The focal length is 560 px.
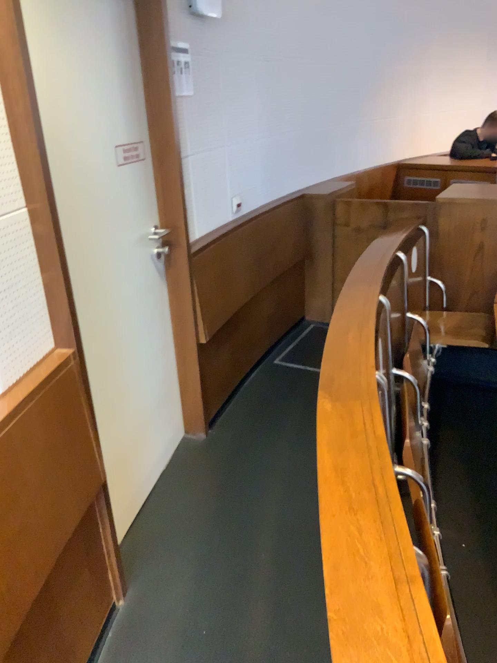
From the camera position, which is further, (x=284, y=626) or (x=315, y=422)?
(x=284, y=626)

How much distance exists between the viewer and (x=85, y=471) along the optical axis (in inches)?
58.5

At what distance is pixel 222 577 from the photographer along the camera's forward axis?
1841 mm

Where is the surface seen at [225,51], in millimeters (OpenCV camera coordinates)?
(-105, -1286, 2631)

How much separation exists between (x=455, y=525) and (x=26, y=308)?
193 cm

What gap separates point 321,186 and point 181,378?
80.3 inches

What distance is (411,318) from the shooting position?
96.5 inches

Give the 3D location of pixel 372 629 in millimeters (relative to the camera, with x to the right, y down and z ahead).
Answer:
(174, 423, 772)

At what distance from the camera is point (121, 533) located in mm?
2031

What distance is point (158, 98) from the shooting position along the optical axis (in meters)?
2.01

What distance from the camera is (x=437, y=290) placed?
3.21m

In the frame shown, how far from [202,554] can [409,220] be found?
7.21ft

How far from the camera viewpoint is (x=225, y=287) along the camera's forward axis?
2.73 metres

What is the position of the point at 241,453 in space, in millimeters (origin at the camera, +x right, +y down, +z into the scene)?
(-30, 573, 2477)

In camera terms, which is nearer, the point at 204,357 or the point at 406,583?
the point at 406,583

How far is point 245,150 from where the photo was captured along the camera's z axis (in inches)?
117

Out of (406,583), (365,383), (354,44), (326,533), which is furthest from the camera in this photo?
(354,44)

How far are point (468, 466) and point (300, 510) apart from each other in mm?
1013

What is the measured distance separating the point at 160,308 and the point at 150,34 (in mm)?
1014

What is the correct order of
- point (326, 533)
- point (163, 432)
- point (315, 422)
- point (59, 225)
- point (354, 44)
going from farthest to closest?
point (354, 44) → point (163, 432) → point (59, 225) → point (315, 422) → point (326, 533)

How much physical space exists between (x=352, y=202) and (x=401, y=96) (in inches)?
74.6

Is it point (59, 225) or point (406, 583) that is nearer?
point (406, 583)

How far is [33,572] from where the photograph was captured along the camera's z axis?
4.02ft
